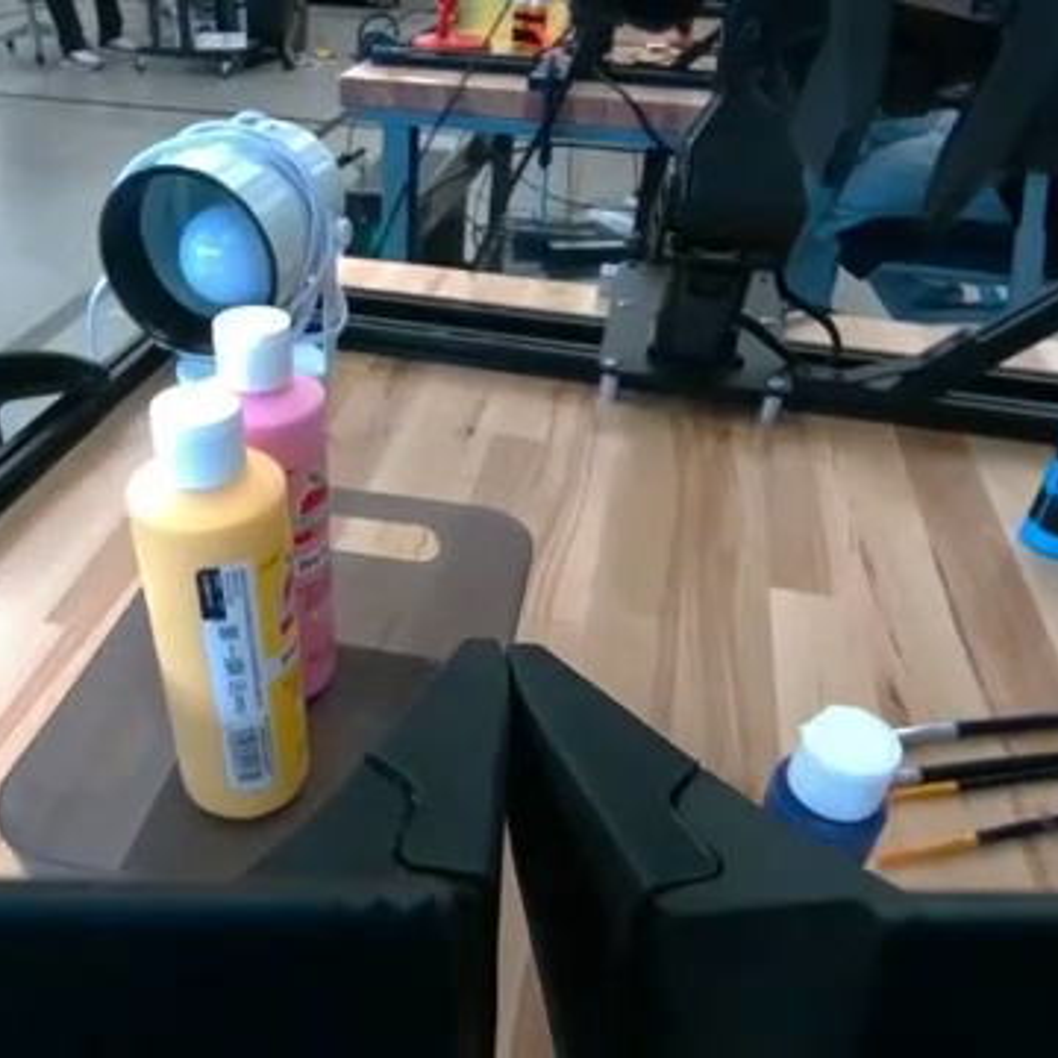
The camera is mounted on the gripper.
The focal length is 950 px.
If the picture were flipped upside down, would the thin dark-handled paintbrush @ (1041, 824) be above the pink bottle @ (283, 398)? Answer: Yes.
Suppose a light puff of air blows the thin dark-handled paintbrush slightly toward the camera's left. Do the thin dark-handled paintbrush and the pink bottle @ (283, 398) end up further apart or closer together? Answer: Closer together.
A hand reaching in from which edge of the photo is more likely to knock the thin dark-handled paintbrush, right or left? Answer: Right.
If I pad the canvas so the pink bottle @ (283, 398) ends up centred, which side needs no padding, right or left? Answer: Right.
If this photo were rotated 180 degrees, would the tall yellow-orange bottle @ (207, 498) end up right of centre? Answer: Yes.
